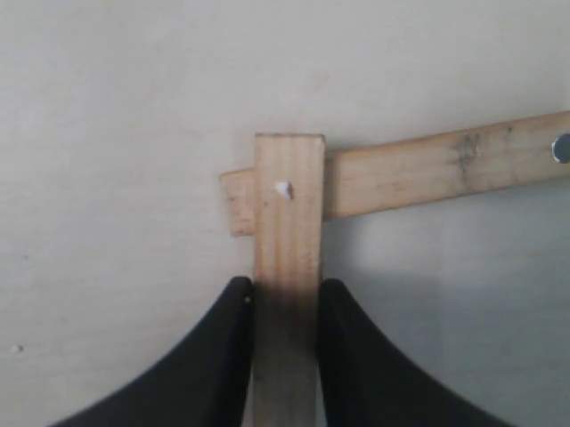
- In this picture, how far from the camera is the spot at (508, 126) (centimeters)? Digits only.
= 11.5
- How far into the scene is the spot at (195, 130), counting from the camera (centimeters)? Digits only.
= 12.8
- What is the depth value of the spot at (52, 31) (centimeters)? Digits only.
= 12.2
- Find the depth of the spot at (284, 29). (in centimeters) Digits only.
= 12.8
- From this vantage point, how far off is the spot at (401, 135) (centimeters)? Digits only.
= 13.3
